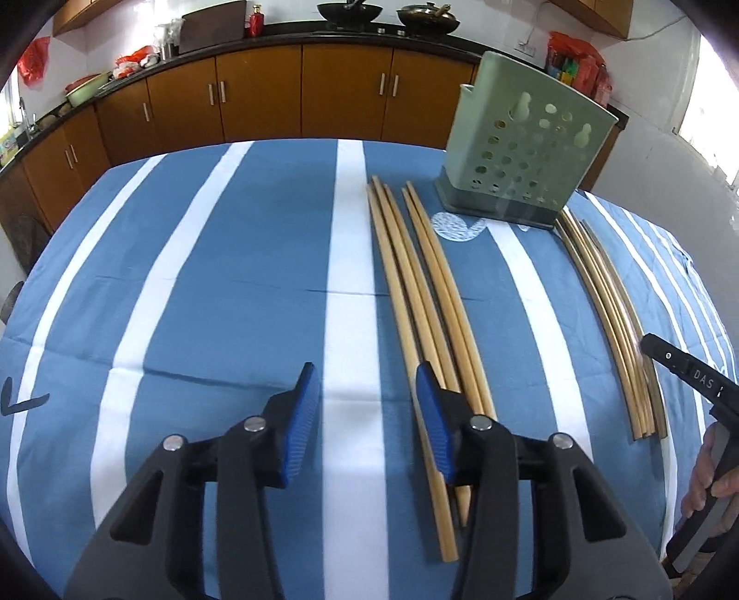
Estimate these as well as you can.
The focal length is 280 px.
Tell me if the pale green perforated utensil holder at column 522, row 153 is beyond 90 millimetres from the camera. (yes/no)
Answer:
Yes
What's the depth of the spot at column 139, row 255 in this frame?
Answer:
About 16.7 centimetres
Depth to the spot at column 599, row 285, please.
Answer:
About 20.1 centimetres
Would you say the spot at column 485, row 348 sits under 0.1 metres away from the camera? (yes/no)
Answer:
No
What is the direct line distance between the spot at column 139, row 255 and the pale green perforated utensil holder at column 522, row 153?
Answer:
About 31.5 centimetres
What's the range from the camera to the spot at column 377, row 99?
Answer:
About 103.3 centimetres
